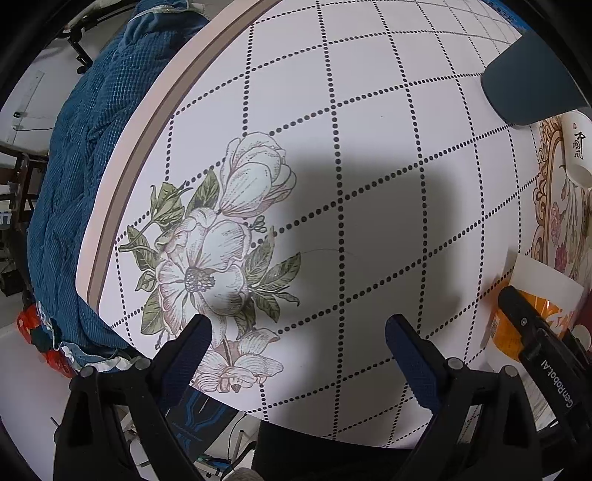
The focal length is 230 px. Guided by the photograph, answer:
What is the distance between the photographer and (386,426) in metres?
0.150

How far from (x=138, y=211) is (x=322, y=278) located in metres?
0.138

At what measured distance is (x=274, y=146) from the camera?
0.420ft

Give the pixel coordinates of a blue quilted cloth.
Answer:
[74,184]

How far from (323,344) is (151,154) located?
18.2 centimetres

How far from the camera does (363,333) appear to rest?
0.457ft

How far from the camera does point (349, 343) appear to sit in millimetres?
140

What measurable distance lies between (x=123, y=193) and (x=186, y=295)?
96 millimetres

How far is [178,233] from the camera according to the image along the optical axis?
5.34 inches

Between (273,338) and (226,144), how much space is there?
0.130 m

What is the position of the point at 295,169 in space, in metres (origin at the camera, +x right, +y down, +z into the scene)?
(-0.001, -0.049, 0.129)

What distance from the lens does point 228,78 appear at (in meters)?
0.122

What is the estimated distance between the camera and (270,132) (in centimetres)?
12.7

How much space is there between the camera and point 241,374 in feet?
0.476

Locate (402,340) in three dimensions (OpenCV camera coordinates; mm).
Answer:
(49, 41, 92)

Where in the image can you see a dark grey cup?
(533,85)

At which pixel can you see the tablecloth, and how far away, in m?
(370, 147), 0.126 m
